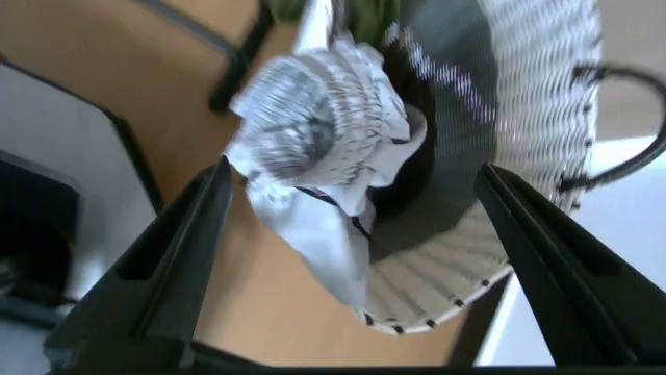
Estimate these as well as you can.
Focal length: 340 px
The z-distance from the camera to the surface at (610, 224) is 70.1 centimetres.
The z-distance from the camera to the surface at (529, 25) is 46.7 centimetres.
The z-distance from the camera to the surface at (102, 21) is 63.4 centimetres.
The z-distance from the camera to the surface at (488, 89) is 54.4 centimetres.
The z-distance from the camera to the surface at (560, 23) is 42.5 centimetres.
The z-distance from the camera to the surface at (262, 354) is 73.7 centimetres.
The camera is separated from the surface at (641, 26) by 54.0 centimetres.
